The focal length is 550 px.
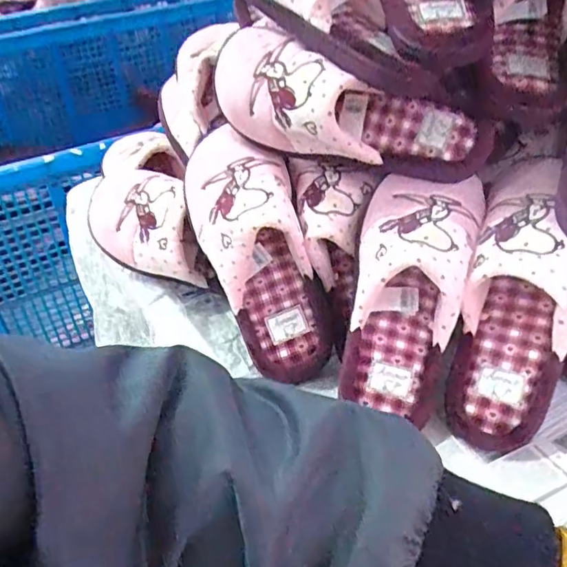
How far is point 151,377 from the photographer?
0.272 m

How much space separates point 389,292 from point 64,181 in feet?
1.798

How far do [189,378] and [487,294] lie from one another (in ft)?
0.930

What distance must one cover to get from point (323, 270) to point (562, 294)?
0.194 m

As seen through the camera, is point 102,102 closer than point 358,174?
No

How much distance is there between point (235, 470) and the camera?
242mm

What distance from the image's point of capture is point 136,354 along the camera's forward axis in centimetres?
29.2

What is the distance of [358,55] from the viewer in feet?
1.433

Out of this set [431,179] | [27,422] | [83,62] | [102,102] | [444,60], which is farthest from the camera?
[102,102]

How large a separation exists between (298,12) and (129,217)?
25.5cm

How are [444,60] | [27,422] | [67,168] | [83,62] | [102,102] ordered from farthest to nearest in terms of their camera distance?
[102,102]
[83,62]
[67,168]
[444,60]
[27,422]

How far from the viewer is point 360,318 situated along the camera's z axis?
0.445 metres

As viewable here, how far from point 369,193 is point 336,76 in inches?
4.58

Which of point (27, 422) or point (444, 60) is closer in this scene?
point (27, 422)

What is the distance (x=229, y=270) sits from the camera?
1.572 ft

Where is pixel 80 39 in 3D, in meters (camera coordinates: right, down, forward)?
(-0.460, -0.554, 1.250)

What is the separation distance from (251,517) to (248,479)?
15mm

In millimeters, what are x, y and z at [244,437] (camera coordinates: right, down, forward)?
(-18, 71, 255)

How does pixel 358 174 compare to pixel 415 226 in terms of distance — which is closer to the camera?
pixel 415 226

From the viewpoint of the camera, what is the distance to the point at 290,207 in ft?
1.535

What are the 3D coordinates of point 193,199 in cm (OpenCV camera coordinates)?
(-8.3, -7.8, 50.7)

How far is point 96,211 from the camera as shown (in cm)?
59.7

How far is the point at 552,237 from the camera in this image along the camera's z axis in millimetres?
411
